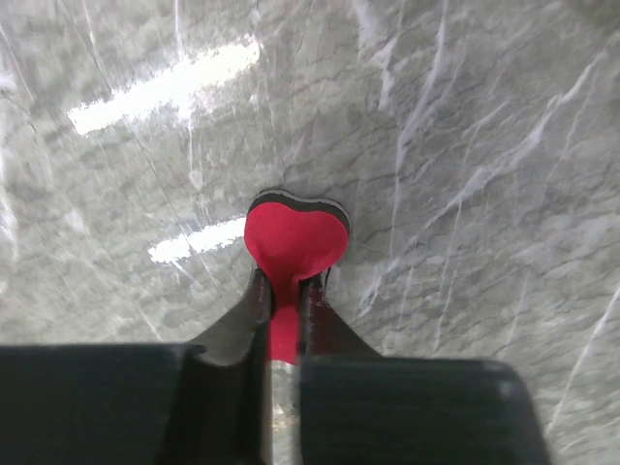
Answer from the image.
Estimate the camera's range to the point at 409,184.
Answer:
Maybe 14.4 cm.
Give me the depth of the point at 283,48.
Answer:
Its depth is about 12.4 cm.
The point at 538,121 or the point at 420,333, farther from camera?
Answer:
The point at 420,333.
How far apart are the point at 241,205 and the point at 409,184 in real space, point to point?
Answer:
It's about 6.5 cm.
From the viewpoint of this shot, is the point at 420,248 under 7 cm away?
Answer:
nope
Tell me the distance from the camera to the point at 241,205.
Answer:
Depth: 14.8 cm.
